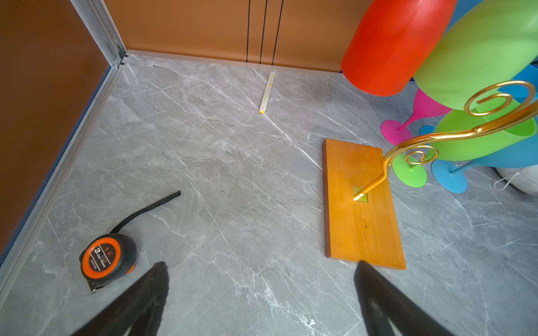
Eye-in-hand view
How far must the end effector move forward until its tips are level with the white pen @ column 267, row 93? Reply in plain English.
The remaining forward travel before the fingers are even with the white pen @ column 267, row 93 is 41.0 centimetres.
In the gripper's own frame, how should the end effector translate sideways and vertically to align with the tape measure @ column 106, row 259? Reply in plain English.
The in-plane displacement from the gripper axis to the tape measure @ column 106, row 259 amounts to 19.6 centimetres to the left and 12.0 centimetres down.
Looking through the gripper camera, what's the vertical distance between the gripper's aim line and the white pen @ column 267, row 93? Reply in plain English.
Viewed through the wrist-mounted camera, the white pen @ column 267, row 93 is displaced vertically from the gripper's boresight by 2.9 centimetres up.
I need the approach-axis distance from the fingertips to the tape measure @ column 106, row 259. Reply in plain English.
To be level with the tape measure @ column 106, row 259, the gripper must still advance 10.4 centimetres.
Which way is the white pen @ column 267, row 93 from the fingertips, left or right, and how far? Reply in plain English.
Relative to the jaws, the side-to-side position of the white pen @ column 267, row 93 is 1.7 centimetres to the right.
